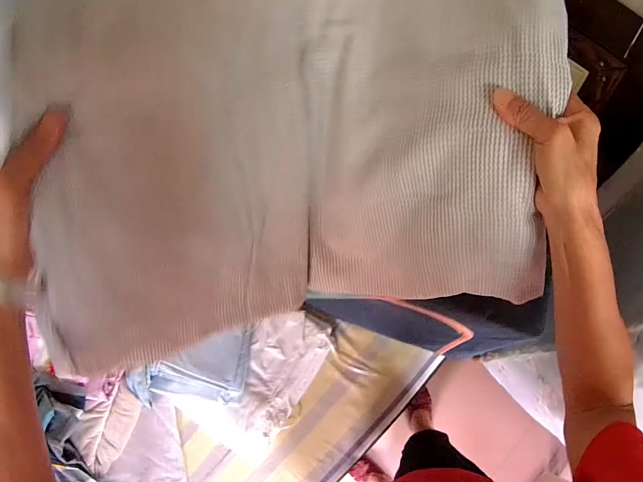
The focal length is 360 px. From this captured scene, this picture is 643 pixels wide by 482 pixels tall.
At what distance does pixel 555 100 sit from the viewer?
20.4 centimetres

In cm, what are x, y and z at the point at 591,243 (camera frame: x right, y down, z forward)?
(18.9, -0.3, 20.0)

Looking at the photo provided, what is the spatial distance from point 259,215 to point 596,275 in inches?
11.47

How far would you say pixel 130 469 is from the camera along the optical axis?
699mm

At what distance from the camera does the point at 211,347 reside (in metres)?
0.746

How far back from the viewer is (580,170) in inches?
7.46

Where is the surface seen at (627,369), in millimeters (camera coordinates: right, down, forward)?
(264, 108, 210)

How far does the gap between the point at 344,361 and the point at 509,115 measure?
670 mm

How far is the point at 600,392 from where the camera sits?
219mm

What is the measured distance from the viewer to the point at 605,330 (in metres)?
0.212

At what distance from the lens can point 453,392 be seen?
1135 millimetres

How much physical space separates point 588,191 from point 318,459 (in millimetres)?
763

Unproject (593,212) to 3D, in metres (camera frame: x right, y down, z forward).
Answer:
(0.189, -0.025, 0.198)

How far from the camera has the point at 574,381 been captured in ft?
0.793

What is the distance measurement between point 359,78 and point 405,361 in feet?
2.178

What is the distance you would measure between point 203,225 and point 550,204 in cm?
26.8

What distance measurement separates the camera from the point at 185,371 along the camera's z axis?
0.724 meters
